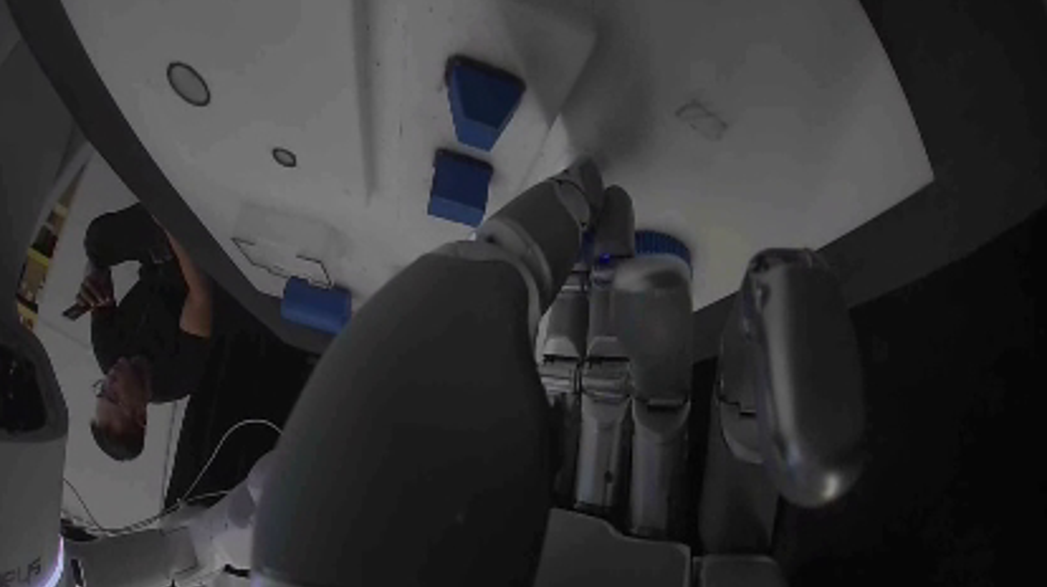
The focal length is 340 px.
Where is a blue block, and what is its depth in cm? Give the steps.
Pixel: (484, 99)
Edge pixels: (460, 140), (489, 67)
Apparent size = sqrt((489 - 460)**2 + (140 - 67)**2) = 79 px
Physical size ~ 2.1 cm
Depth = focal length * physical size / apparent size = 340 * 2.1 / 79 = 9.0 cm
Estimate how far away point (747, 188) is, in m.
0.125
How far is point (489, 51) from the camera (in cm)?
8.9
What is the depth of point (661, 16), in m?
0.078
